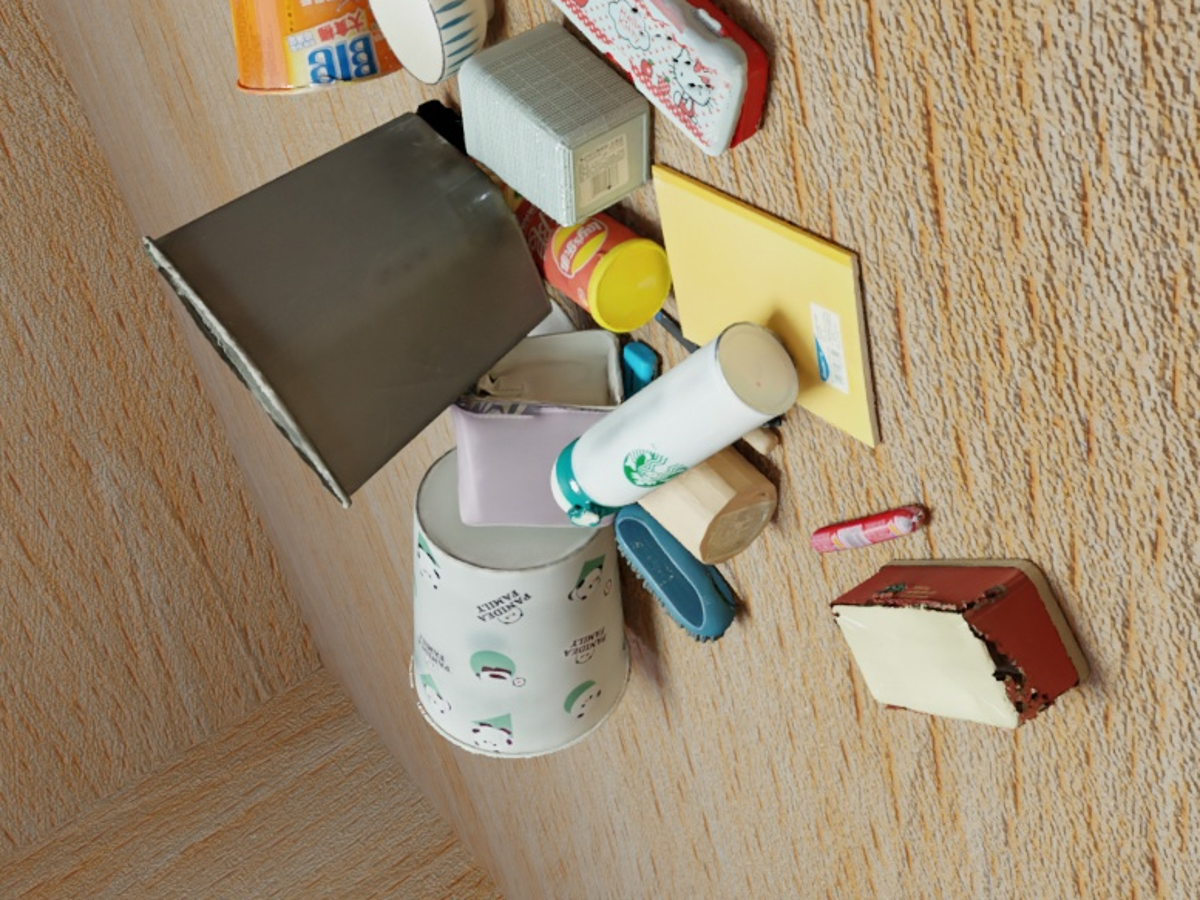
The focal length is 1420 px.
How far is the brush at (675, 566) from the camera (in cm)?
123.1
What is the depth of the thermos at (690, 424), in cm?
98.5
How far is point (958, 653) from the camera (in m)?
0.854
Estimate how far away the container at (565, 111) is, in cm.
98.3
